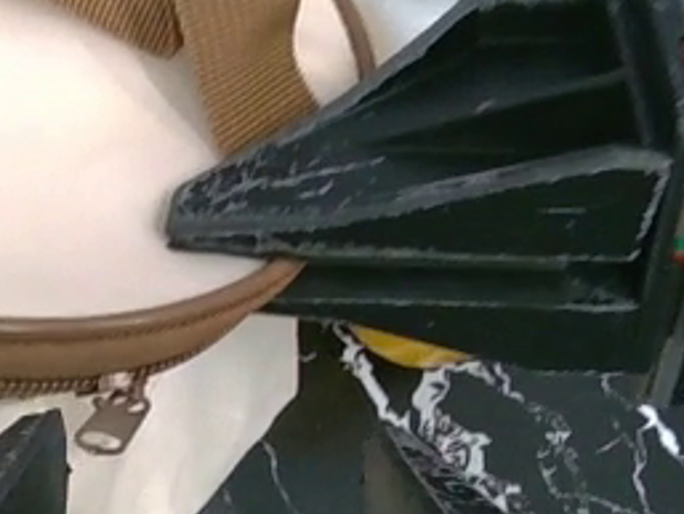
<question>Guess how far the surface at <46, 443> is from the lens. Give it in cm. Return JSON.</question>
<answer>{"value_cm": 13.0}</answer>
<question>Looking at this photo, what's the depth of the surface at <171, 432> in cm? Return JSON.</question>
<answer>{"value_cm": 22.7}</answer>
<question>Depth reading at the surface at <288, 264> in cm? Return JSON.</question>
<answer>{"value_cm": 17.9}</answer>
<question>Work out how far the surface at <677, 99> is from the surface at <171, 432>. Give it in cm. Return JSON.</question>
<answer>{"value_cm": 12.6}</answer>
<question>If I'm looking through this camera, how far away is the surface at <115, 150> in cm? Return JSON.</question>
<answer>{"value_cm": 18.1}</answer>
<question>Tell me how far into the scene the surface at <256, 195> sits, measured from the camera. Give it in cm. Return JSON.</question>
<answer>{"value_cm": 18.0}</answer>
